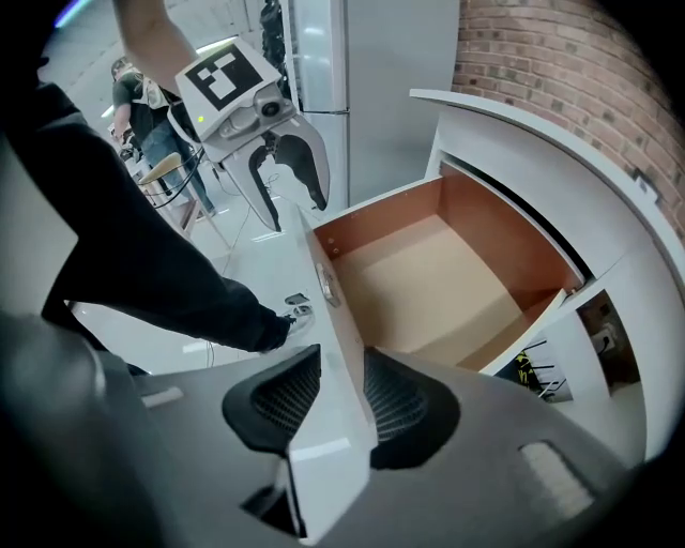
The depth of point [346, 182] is sixty-three centimetres.
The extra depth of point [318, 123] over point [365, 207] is thirty-one centimetres.
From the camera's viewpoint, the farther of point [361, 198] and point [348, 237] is point [361, 198].
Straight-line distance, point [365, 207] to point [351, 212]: three centimetres.
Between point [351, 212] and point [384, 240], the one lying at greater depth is point [384, 240].
